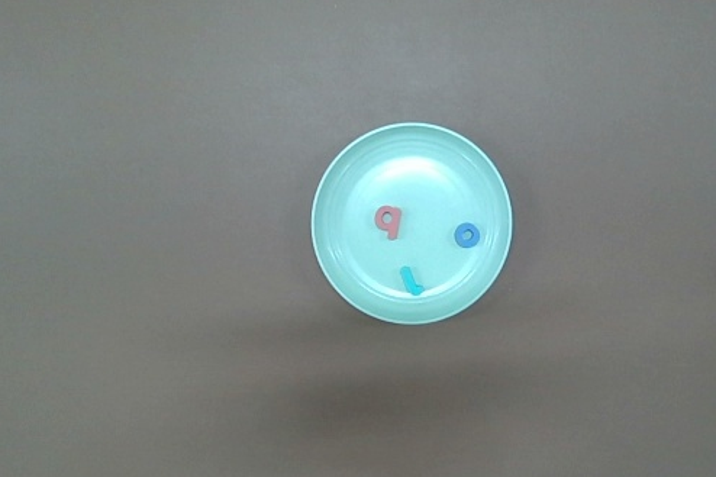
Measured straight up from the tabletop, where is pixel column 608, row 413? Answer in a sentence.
It's 0.0 inches up.

